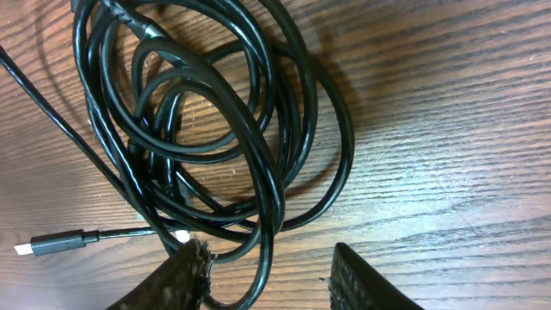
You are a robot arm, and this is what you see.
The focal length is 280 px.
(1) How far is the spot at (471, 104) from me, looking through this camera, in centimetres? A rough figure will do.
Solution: 10 centimetres
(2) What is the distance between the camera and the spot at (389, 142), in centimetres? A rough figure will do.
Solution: 12 centimetres
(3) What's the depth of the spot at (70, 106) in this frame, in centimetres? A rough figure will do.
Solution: 17 centimetres
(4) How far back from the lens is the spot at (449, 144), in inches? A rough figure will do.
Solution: 4 inches
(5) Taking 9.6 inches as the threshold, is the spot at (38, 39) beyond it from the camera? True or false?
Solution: false
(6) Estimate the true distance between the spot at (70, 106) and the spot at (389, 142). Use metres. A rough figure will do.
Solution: 0.19 metres
